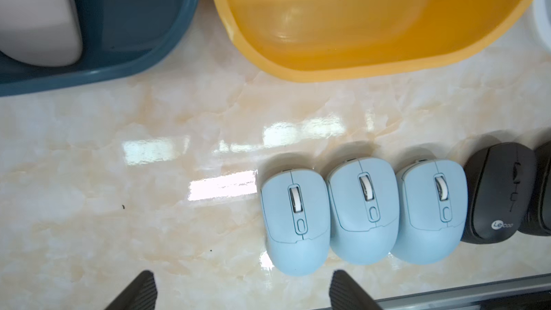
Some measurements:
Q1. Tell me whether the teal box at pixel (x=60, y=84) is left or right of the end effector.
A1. From what I can see, left.

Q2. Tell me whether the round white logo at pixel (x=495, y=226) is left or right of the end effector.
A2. From what I can see, right.

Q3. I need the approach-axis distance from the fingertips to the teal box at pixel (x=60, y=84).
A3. That'd be 2.1 in.

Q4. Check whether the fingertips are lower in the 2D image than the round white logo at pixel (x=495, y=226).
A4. Yes.

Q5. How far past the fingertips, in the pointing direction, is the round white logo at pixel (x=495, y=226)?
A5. 3.9 in or so.

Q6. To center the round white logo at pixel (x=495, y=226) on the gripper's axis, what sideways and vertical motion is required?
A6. It's 9.1 in to the right and 2.5 in down.

